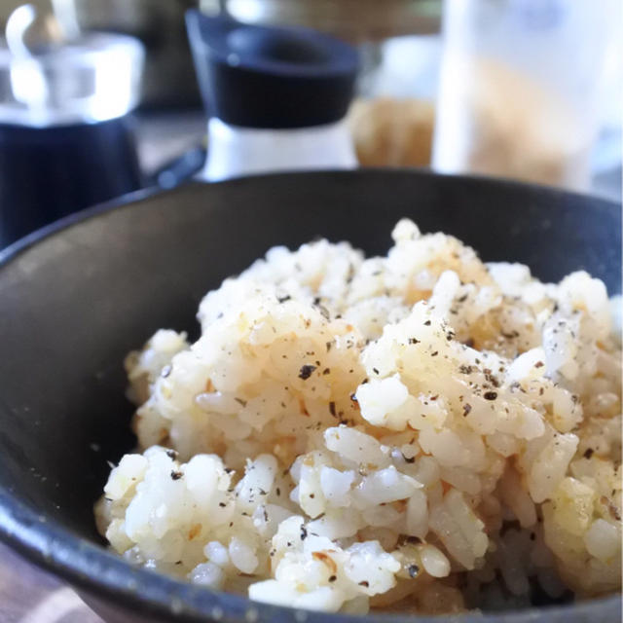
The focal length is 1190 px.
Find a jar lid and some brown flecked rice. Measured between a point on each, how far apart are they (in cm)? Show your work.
Jar lid: pixel (271, 72), depth ~ 33.1 cm
Brown flecked rice: pixel (380, 434), depth ~ 22.2 cm
Difference in the image plane ~ 9.3 cm
Depth difference = 33.1 - 22.2 = 10.9 cm
Straight-line distance = sqrt(difference in the image plane**2 + depth difference**2) = sqrt(9.3**2 + 10.9**2) = 14.3 cm
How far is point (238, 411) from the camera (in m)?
0.23
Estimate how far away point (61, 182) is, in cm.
33.6
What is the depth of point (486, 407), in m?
0.22
